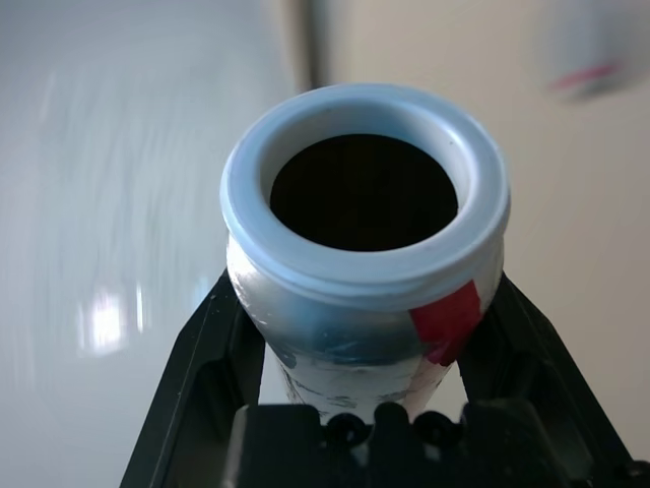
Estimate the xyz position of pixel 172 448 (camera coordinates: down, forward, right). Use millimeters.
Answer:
(33, 65, -25)

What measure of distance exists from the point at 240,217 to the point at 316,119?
0.095 feet

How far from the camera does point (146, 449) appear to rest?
66 millimetres

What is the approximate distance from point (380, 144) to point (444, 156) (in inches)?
0.59

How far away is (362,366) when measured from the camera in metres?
0.075

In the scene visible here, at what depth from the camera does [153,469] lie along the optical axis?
0.063 meters

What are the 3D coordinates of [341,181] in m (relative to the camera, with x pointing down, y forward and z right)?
(-0.016, 0.098, 0.004)

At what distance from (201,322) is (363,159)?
0.052 m

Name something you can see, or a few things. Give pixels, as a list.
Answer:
- bottle [364, 254]

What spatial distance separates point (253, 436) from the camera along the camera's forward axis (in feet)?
0.199

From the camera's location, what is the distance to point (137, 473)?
0.205ft

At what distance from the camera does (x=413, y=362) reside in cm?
7.5

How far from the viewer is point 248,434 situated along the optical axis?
0.061m

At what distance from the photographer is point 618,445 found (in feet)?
0.209

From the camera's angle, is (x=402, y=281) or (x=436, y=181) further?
(x=436, y=181)
